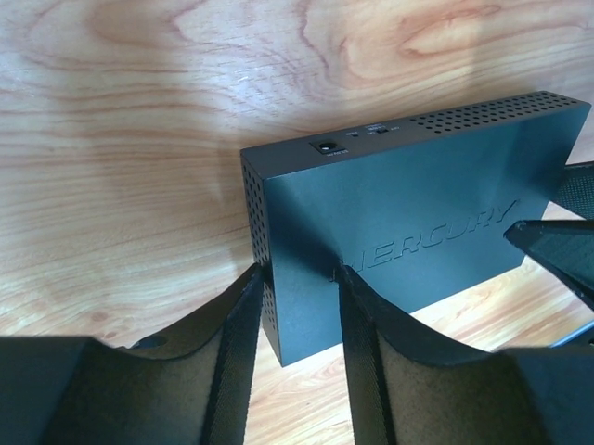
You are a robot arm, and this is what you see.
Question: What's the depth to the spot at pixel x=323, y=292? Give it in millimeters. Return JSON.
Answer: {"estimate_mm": 150}

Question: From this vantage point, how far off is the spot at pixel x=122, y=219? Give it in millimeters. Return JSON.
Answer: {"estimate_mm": 124}

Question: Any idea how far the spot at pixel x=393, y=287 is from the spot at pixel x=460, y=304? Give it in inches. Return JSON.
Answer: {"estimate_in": 4.9}

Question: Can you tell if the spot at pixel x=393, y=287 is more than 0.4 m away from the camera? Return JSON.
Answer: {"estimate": false}

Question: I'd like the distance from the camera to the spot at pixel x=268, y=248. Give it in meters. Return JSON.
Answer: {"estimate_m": 0.127}

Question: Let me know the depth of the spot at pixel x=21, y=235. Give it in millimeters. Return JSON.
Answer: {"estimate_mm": 112}

